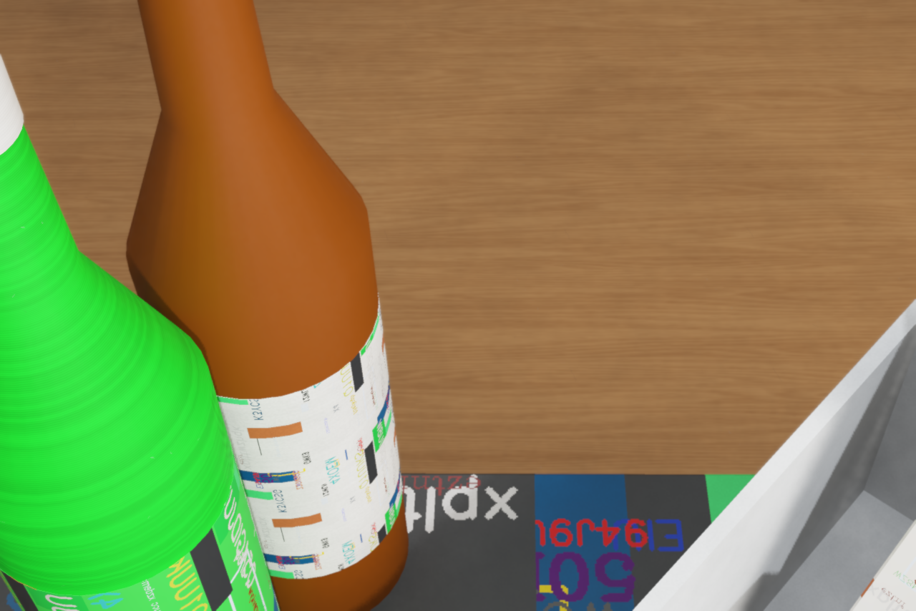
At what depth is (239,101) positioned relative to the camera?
13.04 inches

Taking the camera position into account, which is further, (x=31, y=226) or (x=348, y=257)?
(x=348, y=257)

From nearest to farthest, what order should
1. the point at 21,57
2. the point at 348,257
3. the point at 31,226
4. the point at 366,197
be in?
the point at 31,226
the point at 348,257
the point at 366,197
the point at 21,57

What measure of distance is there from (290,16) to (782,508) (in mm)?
1659

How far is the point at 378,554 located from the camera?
480 millimetres

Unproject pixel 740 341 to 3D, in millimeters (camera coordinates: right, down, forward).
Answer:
(335, 43, 1460)

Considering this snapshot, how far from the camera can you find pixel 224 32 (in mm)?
316

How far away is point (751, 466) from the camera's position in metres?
1.339

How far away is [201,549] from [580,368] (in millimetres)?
1109

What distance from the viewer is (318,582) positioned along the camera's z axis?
18.52 inches

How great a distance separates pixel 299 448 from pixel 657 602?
12.6cm

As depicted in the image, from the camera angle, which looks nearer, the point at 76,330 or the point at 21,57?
the point at 76,330

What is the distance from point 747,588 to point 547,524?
0.104m

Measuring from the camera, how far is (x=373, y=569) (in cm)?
48.3

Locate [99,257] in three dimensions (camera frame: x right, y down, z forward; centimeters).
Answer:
(-46.5, -6.3, 159.7)

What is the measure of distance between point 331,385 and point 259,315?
4.6 cm

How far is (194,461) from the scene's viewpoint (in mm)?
333

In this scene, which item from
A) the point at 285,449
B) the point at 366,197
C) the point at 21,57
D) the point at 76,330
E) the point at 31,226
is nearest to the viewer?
the point at 31,226

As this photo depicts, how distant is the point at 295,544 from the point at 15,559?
132mm

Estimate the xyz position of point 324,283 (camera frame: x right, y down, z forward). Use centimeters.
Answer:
(-4.0, -0.6, 36.5)

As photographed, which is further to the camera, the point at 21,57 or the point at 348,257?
the point at 21,57

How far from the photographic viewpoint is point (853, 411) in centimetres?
43.0

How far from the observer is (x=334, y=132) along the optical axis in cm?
175.1
